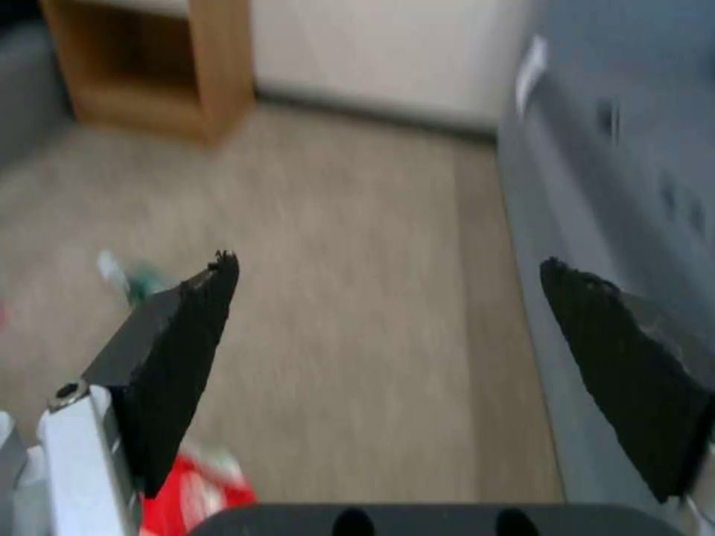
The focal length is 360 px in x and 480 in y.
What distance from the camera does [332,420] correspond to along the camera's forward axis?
0.539m

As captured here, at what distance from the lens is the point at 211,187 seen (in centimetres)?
89.5

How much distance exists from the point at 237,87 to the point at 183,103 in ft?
0.535

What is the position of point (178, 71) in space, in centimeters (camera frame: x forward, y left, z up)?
(113.4, 56.6, 46.7)

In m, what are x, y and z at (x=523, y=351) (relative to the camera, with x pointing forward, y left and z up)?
(0.654, -0.300, -0.111)

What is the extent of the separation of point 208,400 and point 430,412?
335 mm

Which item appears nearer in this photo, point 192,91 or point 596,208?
point 596,208

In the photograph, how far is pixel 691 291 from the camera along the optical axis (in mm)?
312

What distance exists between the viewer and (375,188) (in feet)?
3.148

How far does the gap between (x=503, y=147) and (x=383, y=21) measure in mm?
450

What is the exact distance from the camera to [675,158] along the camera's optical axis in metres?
0.400

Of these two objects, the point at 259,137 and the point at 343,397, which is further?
the point at 259,137

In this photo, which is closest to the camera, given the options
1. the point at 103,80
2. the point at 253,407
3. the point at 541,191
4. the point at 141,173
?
the point at 253,407

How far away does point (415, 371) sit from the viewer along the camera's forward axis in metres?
0.605

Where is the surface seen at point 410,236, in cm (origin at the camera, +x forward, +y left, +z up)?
(84.2, -12.2, 5.7)

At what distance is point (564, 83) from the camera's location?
615 millimetres

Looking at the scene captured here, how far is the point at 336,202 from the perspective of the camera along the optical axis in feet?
2.961

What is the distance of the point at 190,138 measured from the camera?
1.005m

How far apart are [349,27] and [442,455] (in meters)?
0.964

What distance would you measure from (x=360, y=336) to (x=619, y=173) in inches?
16.25

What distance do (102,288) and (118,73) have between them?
705mm

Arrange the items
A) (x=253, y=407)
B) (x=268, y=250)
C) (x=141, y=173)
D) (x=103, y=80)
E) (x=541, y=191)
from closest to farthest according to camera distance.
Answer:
(x=253, y=407)
(x=541, y=191)
(x=268, y=250)
(x=141, y=173)
(x=103, y=80)

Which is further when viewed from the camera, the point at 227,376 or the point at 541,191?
the point at 541,191
